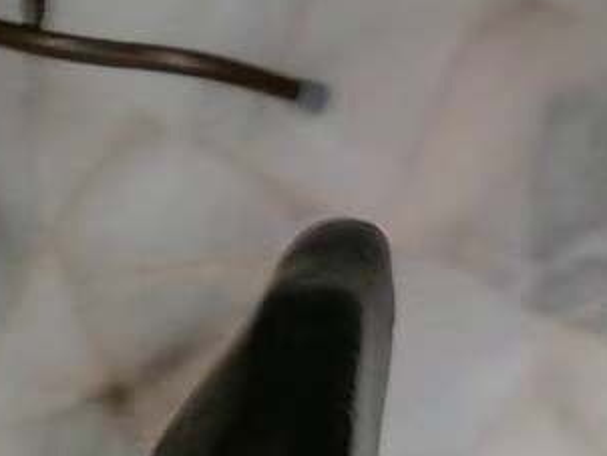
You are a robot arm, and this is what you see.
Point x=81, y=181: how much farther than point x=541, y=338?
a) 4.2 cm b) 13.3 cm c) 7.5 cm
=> b
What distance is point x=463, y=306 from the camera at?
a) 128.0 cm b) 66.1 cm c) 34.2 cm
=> b
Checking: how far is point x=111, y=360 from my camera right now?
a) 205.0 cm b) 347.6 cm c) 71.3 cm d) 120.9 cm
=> c
